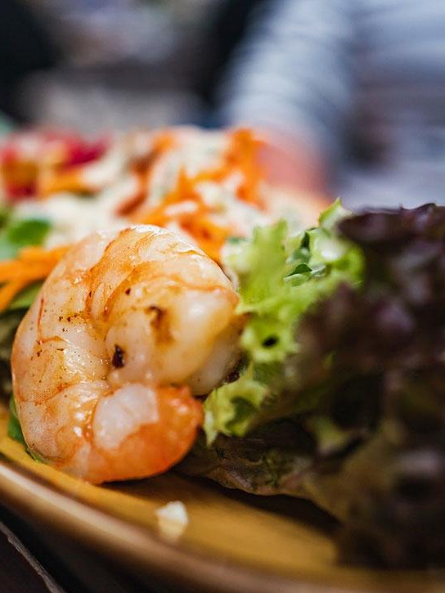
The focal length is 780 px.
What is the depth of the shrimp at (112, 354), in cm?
14.1
